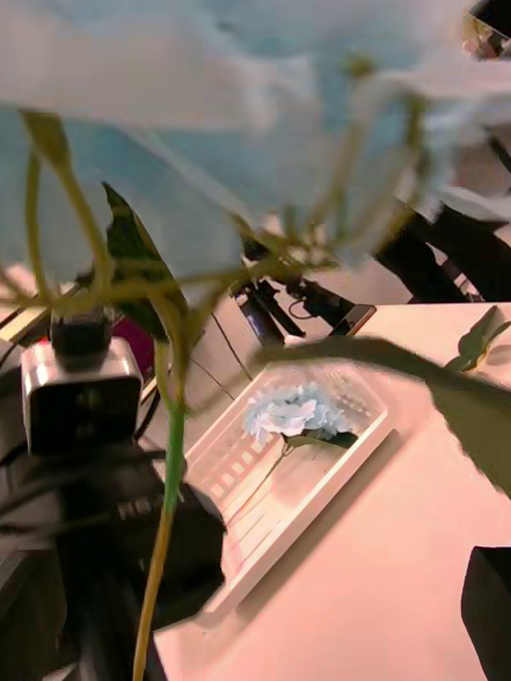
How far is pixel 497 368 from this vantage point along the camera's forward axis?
0.52 meters

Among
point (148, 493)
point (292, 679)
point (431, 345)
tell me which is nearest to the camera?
point (148, 493)

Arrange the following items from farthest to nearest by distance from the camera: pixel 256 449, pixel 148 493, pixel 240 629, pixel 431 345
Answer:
pixel 256 449 → pixel 431 345 → pixel 240 629 → pixel 148 493

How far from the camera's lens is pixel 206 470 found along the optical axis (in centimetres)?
77.9

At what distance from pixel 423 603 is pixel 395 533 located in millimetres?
83

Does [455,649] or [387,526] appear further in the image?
[387,526]

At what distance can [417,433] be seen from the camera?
54.7cm

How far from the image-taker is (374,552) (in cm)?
46.4

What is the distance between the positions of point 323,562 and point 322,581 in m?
0.02

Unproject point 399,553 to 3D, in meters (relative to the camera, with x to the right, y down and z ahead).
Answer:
(0.139, 0.207, 0.441)

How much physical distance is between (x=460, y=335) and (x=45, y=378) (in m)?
0.57

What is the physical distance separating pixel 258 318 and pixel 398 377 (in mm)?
527

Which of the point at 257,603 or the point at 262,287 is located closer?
the point at 257,603

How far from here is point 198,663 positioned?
0.54 meters

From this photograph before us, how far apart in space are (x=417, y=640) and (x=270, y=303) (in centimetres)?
88.5

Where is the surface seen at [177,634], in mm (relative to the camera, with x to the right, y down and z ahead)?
(-107, 403, 622)

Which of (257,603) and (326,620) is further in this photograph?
(257,603)

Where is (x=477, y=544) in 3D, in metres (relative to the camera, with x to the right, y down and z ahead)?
(0.189, 0.173, 0.386)

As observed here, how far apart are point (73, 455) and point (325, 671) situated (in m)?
0.35

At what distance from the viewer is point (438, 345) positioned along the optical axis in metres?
0.65

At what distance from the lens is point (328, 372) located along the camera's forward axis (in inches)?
27.60

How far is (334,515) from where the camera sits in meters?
0.56

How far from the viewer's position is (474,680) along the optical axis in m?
0.32
